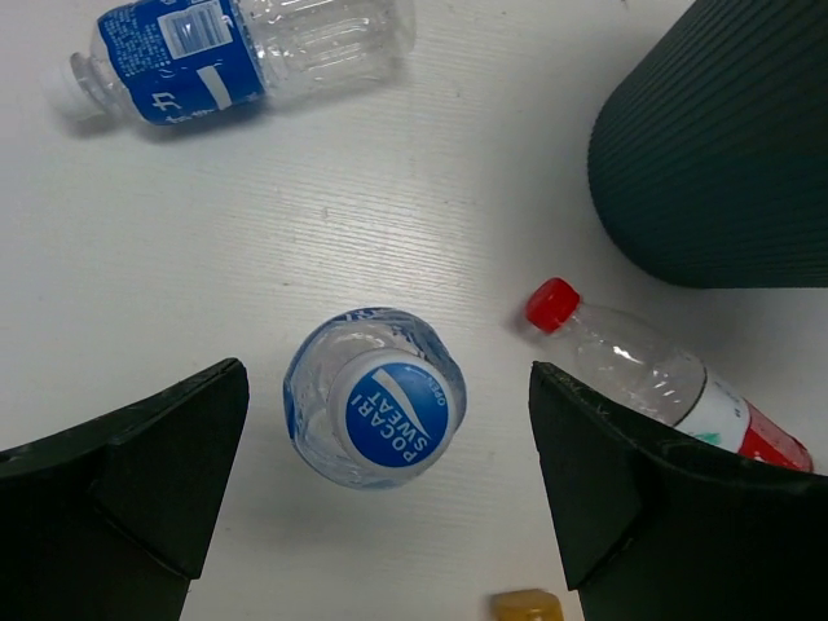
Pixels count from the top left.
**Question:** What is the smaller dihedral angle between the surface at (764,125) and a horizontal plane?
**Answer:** 82°.

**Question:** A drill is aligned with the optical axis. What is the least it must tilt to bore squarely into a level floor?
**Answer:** 8°.

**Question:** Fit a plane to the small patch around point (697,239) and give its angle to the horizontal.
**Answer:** 84°.

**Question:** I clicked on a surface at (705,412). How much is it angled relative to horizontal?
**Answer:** 3°.

